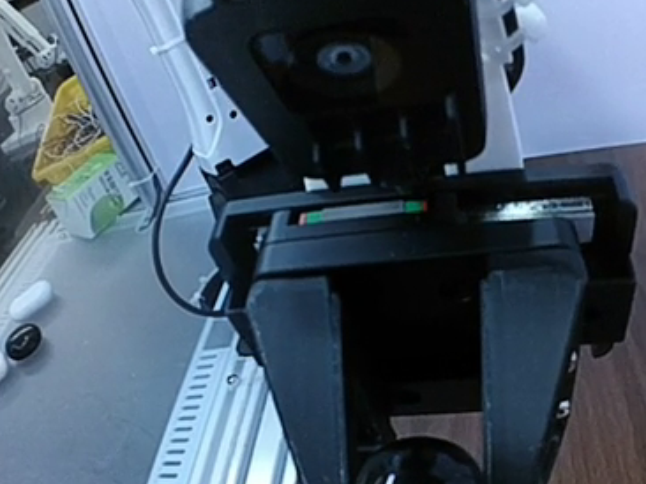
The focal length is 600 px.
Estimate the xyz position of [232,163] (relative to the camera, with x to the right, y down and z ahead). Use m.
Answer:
(-0.070, -0.060, 0.457)

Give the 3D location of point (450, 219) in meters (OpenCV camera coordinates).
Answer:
(0.028, -0.005, 0.127)

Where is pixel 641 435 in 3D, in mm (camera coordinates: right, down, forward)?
(200, 121, 327)

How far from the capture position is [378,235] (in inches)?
5.07

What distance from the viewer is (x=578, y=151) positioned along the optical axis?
2.044 feet

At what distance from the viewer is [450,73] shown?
8.8cm

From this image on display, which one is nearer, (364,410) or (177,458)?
(364,410)

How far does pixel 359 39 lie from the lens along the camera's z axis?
0.264 ft

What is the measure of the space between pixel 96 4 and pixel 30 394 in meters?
0.446

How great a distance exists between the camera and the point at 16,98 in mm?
1236

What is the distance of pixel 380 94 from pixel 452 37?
0.017 m

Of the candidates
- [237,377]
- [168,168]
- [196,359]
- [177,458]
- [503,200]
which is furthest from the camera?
[168,168]

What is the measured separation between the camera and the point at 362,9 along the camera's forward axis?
2.91 inches

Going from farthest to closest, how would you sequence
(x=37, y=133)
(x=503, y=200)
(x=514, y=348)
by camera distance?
(x=37, y=133), (x=503, y=200), (x=514, y=348)

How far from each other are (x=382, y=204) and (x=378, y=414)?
5.2 centimetres

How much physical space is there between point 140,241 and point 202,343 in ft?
0.828

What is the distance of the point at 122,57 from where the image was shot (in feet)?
2.264

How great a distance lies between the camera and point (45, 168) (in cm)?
94.9

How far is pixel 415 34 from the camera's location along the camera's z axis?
0.080 metres

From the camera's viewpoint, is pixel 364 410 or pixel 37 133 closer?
pixel 364 410

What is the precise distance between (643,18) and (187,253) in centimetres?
56.6

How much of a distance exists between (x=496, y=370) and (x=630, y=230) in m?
0.052

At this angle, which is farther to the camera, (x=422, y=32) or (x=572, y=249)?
(x=572, y=249)
